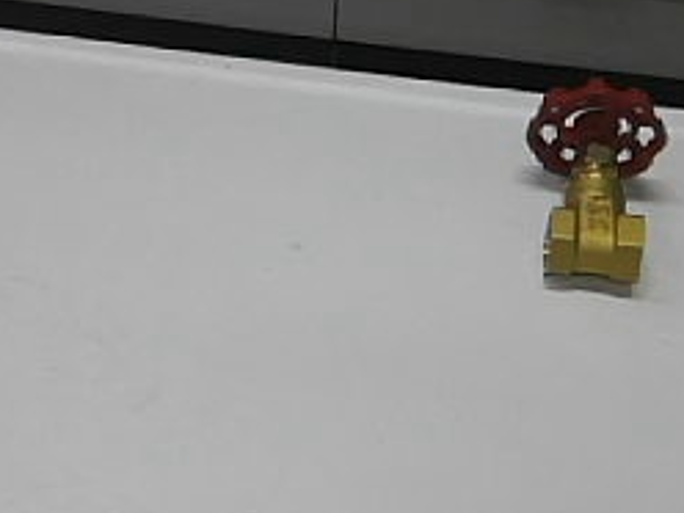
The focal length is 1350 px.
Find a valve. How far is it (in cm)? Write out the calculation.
Location: (594, 133)
Edge pixels: (581, 275), (603, 80)
Size in the image = sqrt((603 - 581)^2 + (275 - 80)^2) = 196 px
True size ≈ 7.3 cm
Depth = focal length * true size / size in the image = 1350 * 7.3 / 196 = 50.3 cm
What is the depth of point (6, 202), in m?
0.486
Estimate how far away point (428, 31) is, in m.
0.565
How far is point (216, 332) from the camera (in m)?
0.452
